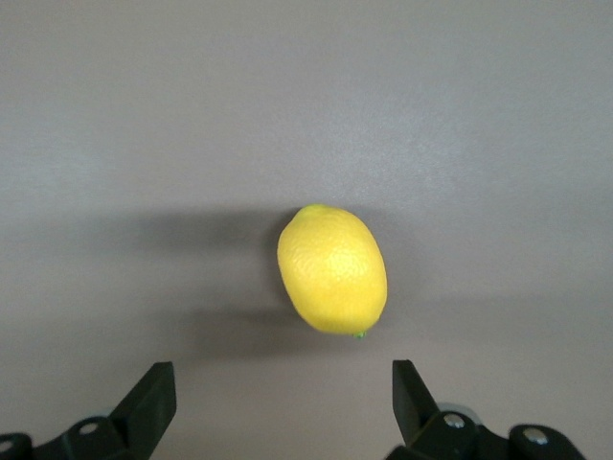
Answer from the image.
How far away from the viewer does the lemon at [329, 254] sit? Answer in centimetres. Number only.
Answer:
21.3
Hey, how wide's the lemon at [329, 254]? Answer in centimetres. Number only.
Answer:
6.2
